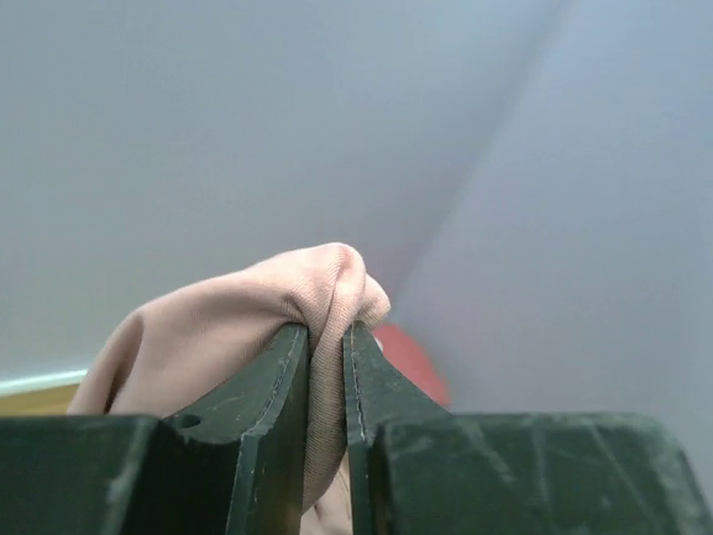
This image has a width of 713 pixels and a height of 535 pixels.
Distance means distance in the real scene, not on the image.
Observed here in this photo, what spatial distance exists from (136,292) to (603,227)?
2.359 feet

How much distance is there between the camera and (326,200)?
791 mm

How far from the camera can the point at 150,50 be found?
1.636ft

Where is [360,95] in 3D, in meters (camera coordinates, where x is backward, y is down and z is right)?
(-0.685, -0.242, 0.005)

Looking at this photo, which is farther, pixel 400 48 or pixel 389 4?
pixel 400 48

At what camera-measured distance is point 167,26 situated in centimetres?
49.3

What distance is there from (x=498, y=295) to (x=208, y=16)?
665mm

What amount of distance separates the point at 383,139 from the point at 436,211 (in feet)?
0.83

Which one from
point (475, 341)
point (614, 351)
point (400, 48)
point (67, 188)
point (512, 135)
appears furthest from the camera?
point (475, 341)

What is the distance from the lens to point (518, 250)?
0.87 meters

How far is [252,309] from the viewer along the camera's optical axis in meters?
0.14

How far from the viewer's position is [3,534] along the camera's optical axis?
1.14 inches

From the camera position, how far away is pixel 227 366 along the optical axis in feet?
0.47

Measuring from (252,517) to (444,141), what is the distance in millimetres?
837

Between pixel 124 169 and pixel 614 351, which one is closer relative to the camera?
pixel 124 169

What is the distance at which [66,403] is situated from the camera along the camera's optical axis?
0.70m

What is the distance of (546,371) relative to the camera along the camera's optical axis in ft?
2.79

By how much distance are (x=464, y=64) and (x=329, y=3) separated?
0.27 m

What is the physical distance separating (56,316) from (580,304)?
0.80 metres

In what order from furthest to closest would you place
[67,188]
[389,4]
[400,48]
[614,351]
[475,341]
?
[475,341]
[614,351]
[400,48]
[389,4]
[67,188]

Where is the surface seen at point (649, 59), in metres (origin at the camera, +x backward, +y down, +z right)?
(-0.689, -0.294, 0.414)

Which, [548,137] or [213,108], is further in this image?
[548,137]

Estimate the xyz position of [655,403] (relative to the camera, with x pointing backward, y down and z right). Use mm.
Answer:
(-724, 204, 448)
